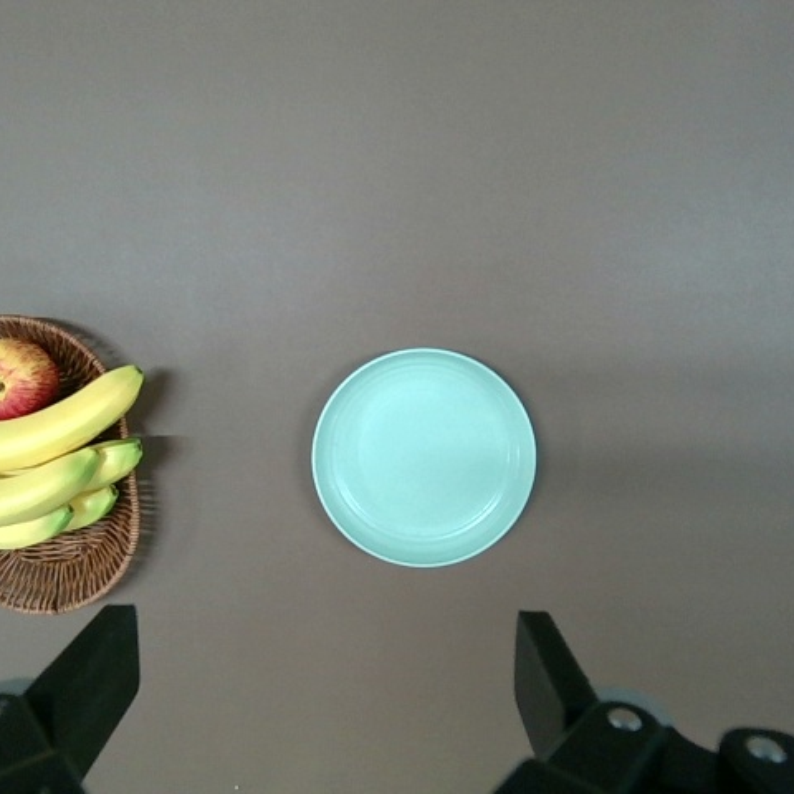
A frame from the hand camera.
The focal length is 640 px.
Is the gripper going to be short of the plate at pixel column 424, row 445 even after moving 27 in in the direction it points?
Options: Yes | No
No
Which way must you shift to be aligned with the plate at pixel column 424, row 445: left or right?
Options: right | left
right
